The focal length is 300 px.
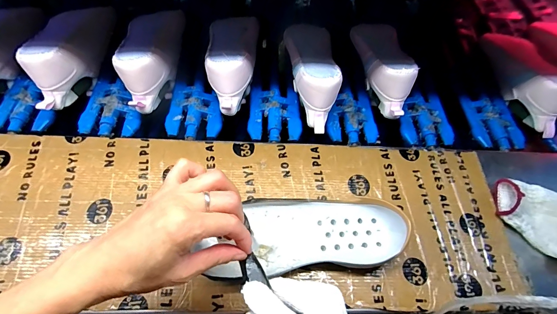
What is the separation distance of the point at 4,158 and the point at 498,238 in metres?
0.698

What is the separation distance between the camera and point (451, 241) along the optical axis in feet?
1.370

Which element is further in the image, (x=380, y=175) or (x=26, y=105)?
(x=26, y=105)

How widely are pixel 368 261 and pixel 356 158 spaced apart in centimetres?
15.7

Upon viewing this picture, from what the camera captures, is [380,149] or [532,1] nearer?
[380,149]

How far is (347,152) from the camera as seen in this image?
47.0cm

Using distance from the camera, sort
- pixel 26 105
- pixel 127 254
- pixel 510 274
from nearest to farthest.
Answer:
1. pixel 127 254
2. pixel 510 274
3. pixel 26 105

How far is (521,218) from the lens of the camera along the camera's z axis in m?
0.423

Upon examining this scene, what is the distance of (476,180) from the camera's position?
0.464 m

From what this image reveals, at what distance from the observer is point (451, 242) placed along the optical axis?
0.417 meters

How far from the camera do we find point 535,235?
0.422 meters

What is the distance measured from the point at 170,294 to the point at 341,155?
0.297 m

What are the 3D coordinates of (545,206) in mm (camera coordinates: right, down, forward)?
(381, 70, 433)

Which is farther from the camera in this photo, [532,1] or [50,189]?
[532,1]

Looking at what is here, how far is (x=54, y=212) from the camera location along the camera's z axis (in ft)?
1.280

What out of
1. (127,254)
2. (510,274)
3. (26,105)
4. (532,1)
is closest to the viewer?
(127,254)

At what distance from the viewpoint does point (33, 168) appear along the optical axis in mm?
417

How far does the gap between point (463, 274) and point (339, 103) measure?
1.086 ft

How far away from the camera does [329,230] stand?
1.273 ft

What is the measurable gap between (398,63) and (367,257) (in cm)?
31.3

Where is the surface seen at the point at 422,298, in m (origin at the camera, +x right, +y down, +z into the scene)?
(0.180, 0.177, 0.380)

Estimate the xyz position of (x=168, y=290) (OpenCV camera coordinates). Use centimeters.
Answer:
(-12.9, 15.6, 35.6)

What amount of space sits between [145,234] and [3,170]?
0.341 metres
